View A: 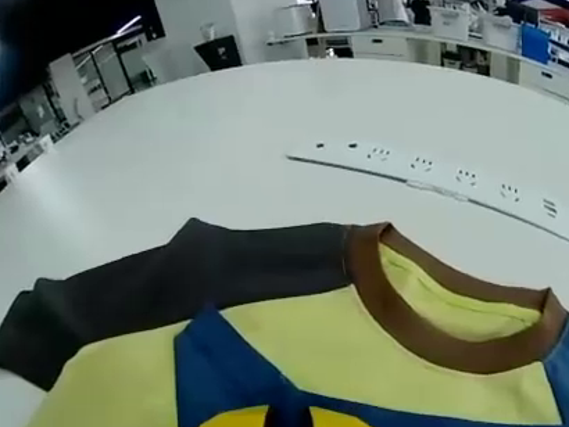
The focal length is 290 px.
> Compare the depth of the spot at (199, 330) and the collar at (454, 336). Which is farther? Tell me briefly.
The more distant is the spot at (199, 330).
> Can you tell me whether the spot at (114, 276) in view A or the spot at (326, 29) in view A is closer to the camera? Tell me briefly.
Should be the spot at (114, 276) in view A.
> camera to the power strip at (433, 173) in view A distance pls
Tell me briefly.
Roughly 0.235 metres.
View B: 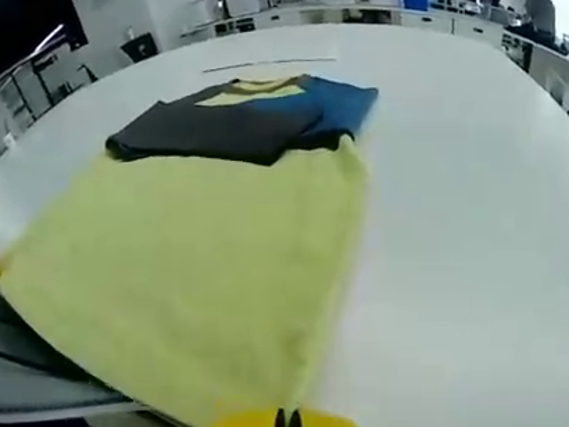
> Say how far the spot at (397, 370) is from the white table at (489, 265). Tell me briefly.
I'd say 0.091 metres.
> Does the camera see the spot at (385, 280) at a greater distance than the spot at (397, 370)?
yes
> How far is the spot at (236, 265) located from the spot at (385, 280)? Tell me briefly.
Best guess: 0.085 metres.
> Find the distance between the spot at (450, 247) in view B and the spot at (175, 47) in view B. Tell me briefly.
Looks like 3.153 metres.
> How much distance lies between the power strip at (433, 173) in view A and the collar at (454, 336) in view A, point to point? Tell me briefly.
About 0.159 metres.
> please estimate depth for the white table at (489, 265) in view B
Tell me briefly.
Around 0.145 metres.
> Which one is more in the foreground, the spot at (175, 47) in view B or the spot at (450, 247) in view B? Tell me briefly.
The spot at (450, 247) in view B sits closer.
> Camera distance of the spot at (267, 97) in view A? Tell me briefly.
It's roughly 0.523 metres from the lens.
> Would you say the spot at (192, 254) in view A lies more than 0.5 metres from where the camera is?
no
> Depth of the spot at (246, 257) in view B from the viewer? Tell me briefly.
That's 0.168 metres.
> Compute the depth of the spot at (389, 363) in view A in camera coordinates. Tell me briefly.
I'd estimate 0.116 metres.
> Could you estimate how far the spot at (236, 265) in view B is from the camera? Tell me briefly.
Its depth is about 0.165 metres.
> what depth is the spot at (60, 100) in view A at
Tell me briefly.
The camera is 4.366 metres from the spot at (60, 100) in view A.
